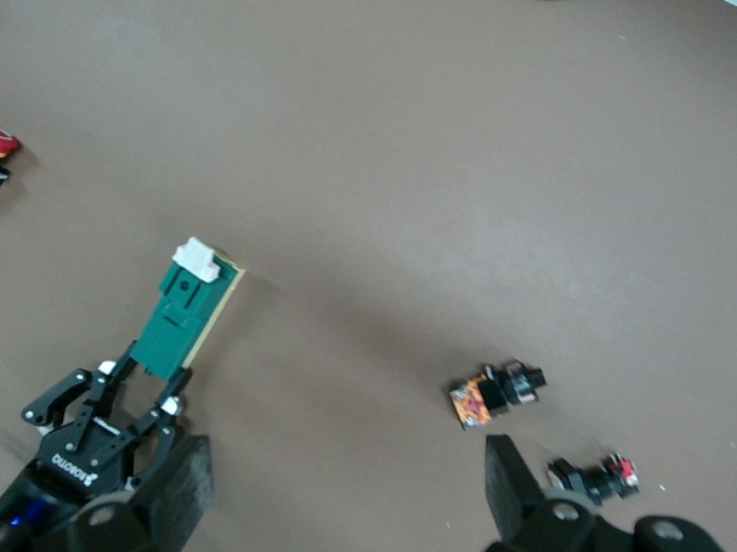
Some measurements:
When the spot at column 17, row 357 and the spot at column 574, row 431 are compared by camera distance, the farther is the spot at column 17, row 357.
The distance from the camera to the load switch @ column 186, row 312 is 412mm.
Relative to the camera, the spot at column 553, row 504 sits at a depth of 106mm.
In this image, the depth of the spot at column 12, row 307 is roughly 476mm.
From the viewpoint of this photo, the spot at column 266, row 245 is 434mm away.
